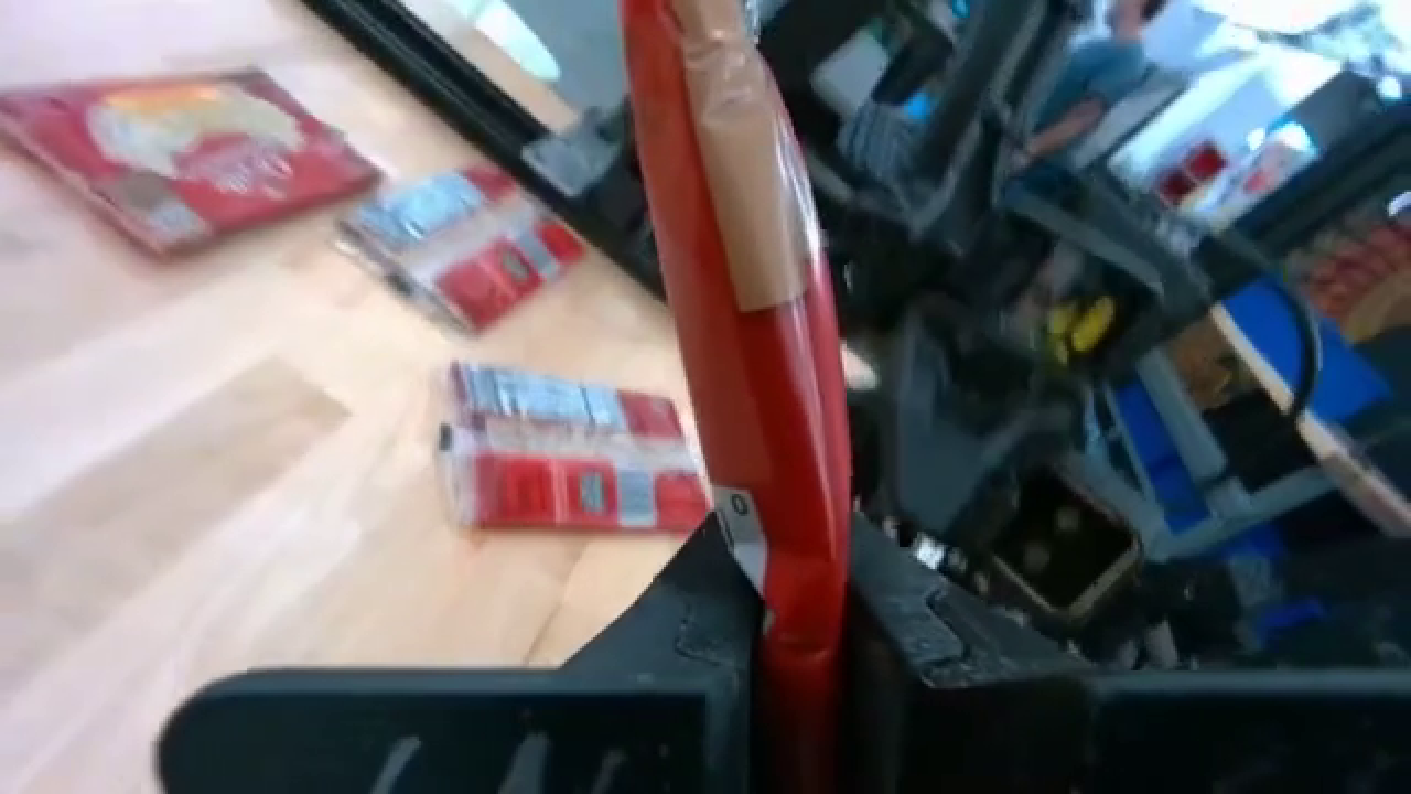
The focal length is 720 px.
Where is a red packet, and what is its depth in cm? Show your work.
Position in the image: (199, 155)
Edges: (56, 172), (353, 151)
Size in pixels = sqrt((353 - 56)**2 + (172 - 151)**2) = 298 px
True size ~ 15.6 cm
Depth = focal length * true size / size in pixels = 720 * 15.6 / 298 = 37.7 cm
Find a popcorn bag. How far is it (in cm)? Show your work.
Position in the image: (464, 243)
Edges: (401, 188), (525, 299)
Size in pixels = sqrt((525 - 401)**2 + (299 - 188)**2) = 166 px
True size ~ 10.8 cm
Depth = focal length * true size / size in pixels = 720 * 10.8 / 166 = 46.8 cm
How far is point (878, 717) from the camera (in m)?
0.067
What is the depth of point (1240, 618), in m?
0.603
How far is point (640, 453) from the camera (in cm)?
45.4
